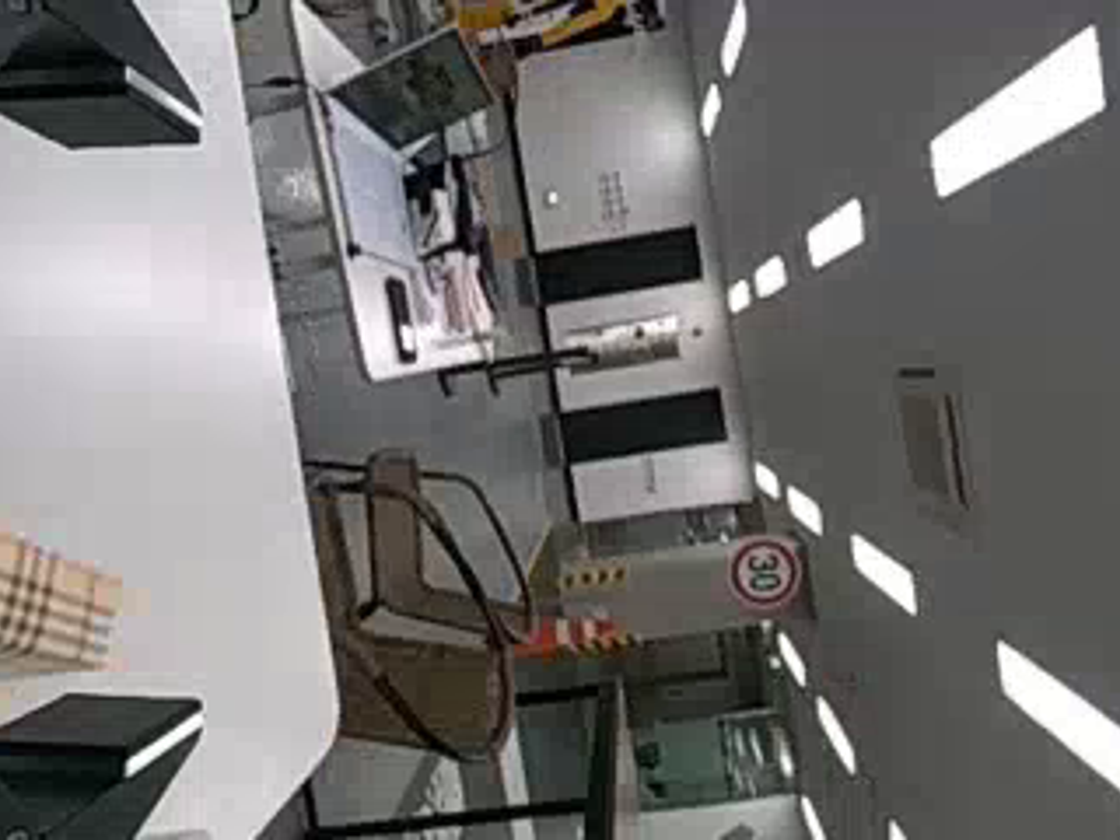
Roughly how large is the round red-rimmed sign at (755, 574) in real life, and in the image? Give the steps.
Physical size ~ 44.1 cm
Edges: (729, 574), (799, 574)
Size in pixels = 799 - 729 = 70 px
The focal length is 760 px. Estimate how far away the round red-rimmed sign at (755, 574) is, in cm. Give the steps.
Distance = focal length * physical size / size in pixels = 760 * 44.1 / 70 = 478.8 cm
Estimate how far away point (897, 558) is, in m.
4.943
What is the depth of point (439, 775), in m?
3.382
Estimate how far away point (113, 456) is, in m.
0.432
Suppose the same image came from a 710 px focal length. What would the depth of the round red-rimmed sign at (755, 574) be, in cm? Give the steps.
Distance = focal length * physical size / size in pixels = 710 * 44.1 / 70 = 447.3 cm
